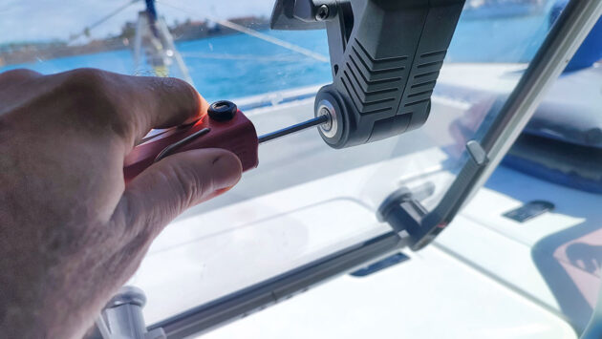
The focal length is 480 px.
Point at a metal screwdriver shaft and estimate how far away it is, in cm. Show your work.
Position in the image: (293, 129)
Edges: (258, 139), (329, 117)
Size in the image = sqrt((329 - 258)**2 + (139 - 117)**2) = 74 px
Real size ~ 3.9 cm
Distance from the camera = focal length * real size / size in the image = 480 * 3.9 / 74 = 25.3 cm
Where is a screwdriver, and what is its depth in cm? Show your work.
Position in the image: (211, 137)
Edges: (125, 158), (330, 117)
Size in the image = sqrt((330 - 125)**2 + (158 - 117)**2) = 209 px
Real size ~ 9.8 cm
Distance from the camera = focal length * real size / size in the image = 480 * 9.8 / 209 = 22.5 cm
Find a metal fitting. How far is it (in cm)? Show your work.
Position in the image: (332, 119)
Edges: (324, 99), (332, 137)
Size in the image = sqrt((332 - 324)**2 + (137 - 99)**2) = 39 px
Real size ~ 2.1 cm
Distance from the camera = focal length * real size / size in the image = 480 * 2.1 / 39 = 25.8 cm
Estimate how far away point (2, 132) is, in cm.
17.6
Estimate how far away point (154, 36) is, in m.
0.314
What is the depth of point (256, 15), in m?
0.303
